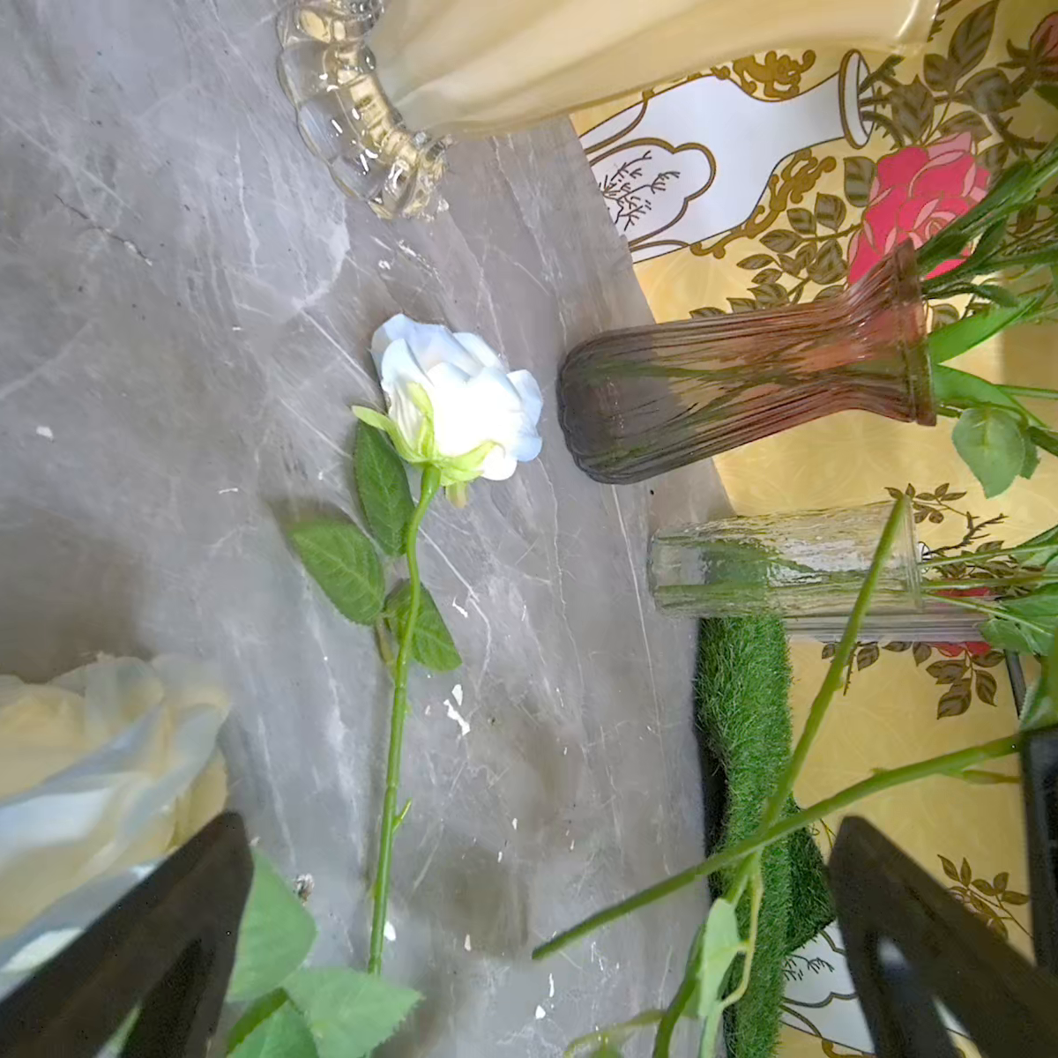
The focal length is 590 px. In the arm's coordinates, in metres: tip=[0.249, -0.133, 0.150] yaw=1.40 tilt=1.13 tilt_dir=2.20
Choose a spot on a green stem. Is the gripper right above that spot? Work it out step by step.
Green stem: pixel (428, 479)
Going straight down, the gripper lands at: (204, 782)
Offset right in the image ~ 0.102 m
Offset up in the image ~ 0.104 m
Image right, in the arm's axes = (cos(yaw), sin(yaw)) = (cos(1.40), sin(1.40)) = (0.170, 0.985)
Image up, in the arm's axes = (-sin(yaw), cos(yaw)) = (-0.985, 0.170)
Move = offset right * image right + offset up * image up = 0.102 * (0.170, 0.985) + 0.104 * (-0.985, 0.170) = (-0.085, 0.118) m
Goal = tip + move = (0.249, -0.133) + (-0.085, 0.118) = (0.164, -0.015) m
Distance to move = sqrt((-0.085)**2 + 0.118**2) = 0.145 m
Lined up (within 0.02 m)? 0.145 >= 0.02, so no
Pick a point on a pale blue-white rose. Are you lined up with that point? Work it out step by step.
Pale blue-white rose: pixel (464, 406)
Going straight down, the gripper lands at: (204, 782)
Offset right in the image ~ 0.086 m
Offset up in the image ~ 0.123 m
Image right, in the arm's axes = (cos(yaw), sin(yaw)) = (cos(1.40), sin(1.40)) = (0.170, 0.985)
Image up, in the arm's axes = (-sin(yaw), cos(yaw)) = (-0.985, 0.170)
Move = offset right * image right + offset up * image up = 0.086 * (0.170, 0.985) + 0.123 * (-0.985, 0.170) = (-0.107, 0.106) m
Goal = tip + move = (0.249, -0.133) + (-0.107, 0.106) = (0.142, -0.027) m
Distance to move = sqrt((-0.107)**2 + 0.106**2) = 0.151 m
Lined up (within 0.02 m)? 0.151 >= 0.02, so no
